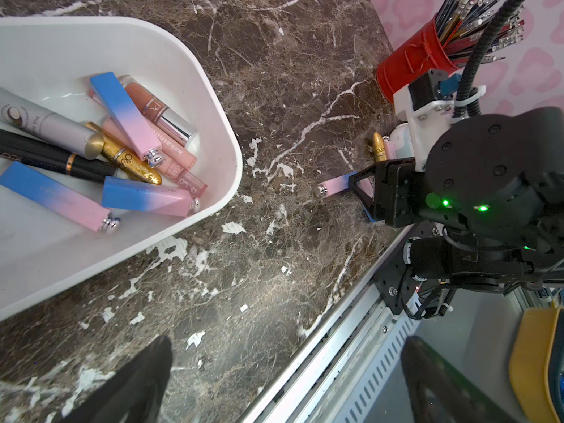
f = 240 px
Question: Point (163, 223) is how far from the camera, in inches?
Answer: 8.8 inches

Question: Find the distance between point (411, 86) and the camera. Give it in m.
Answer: 0.254 meters

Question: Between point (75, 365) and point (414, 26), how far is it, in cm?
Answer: 76.9 centimeters

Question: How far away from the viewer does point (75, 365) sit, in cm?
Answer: 19.7 centimeters

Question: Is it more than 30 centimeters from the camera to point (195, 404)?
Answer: no

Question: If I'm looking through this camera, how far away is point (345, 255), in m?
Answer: 0.355 meters

